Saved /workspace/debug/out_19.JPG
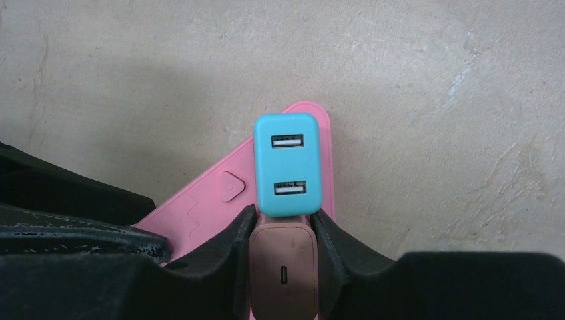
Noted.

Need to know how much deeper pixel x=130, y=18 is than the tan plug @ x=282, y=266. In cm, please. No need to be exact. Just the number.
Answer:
8
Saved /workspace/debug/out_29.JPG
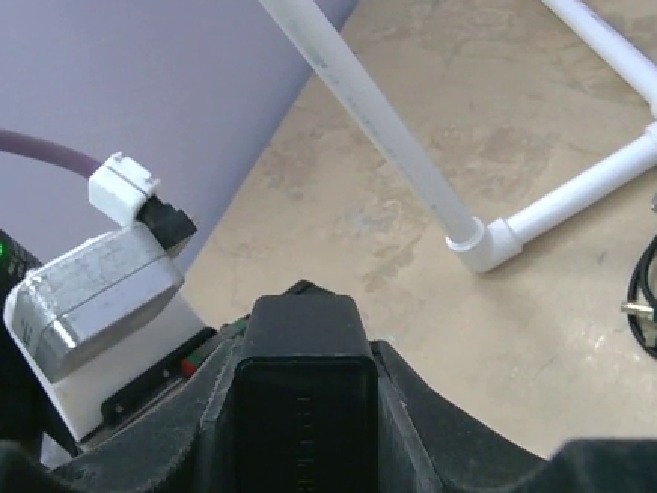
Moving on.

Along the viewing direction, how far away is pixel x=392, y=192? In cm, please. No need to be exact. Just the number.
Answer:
68
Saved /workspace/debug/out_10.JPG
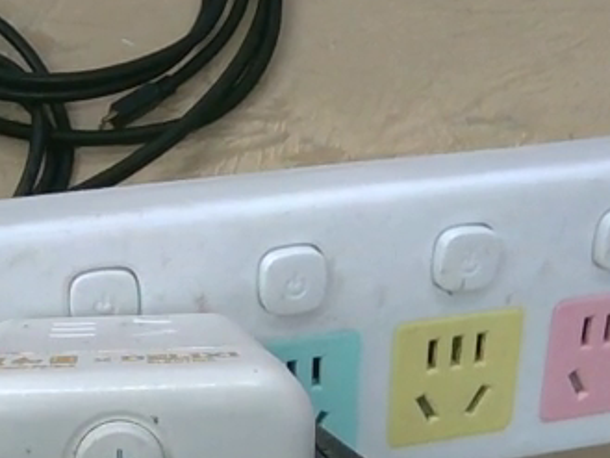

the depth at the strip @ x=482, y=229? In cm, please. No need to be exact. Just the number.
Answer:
19
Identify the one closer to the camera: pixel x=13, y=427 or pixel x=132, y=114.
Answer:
pixel x=13, y=427
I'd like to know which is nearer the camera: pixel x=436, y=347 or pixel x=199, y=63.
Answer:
pixel x=436, y=347
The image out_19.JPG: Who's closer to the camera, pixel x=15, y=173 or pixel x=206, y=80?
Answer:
pixel x=15, y=173
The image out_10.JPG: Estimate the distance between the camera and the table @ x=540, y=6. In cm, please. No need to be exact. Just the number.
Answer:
34
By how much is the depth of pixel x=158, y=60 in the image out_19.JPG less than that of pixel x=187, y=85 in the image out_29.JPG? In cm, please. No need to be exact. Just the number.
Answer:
60
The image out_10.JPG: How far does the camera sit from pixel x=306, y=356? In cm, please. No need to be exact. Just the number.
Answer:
18
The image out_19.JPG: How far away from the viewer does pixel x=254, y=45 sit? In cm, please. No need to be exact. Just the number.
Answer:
19
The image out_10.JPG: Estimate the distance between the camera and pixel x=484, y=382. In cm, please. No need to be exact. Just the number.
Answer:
20
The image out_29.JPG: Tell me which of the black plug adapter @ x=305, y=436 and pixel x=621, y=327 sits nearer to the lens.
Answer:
black plug adapter @ x=305, y=436
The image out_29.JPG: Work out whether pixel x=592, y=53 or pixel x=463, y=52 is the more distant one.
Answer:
pixel x=463, y=52
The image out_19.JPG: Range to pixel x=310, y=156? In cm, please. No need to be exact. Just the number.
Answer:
11
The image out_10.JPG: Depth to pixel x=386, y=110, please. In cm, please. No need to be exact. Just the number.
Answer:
32
